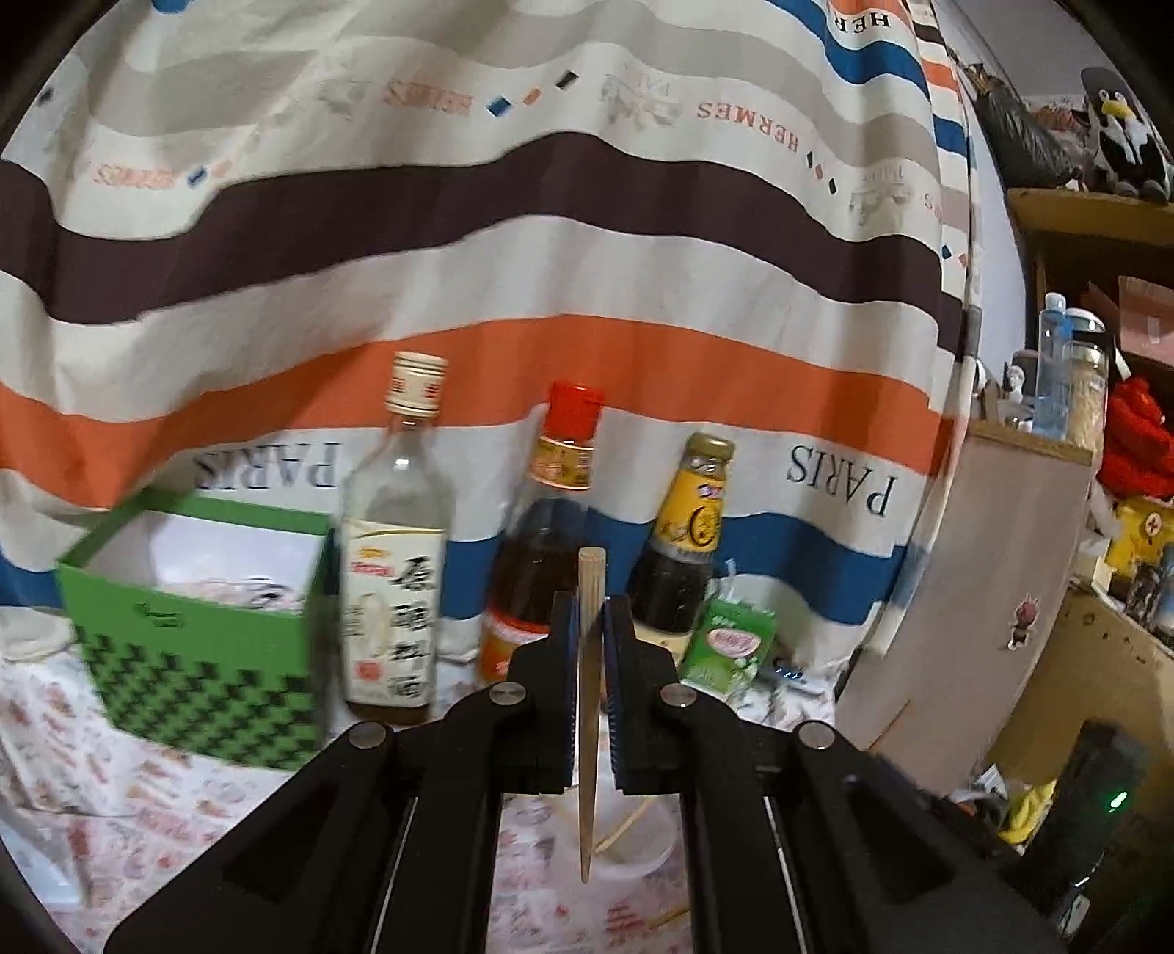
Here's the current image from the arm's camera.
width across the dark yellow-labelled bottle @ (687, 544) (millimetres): 51
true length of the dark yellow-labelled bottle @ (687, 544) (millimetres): 148
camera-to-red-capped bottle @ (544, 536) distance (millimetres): 288
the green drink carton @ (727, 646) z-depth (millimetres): 367
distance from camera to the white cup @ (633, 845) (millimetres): 269
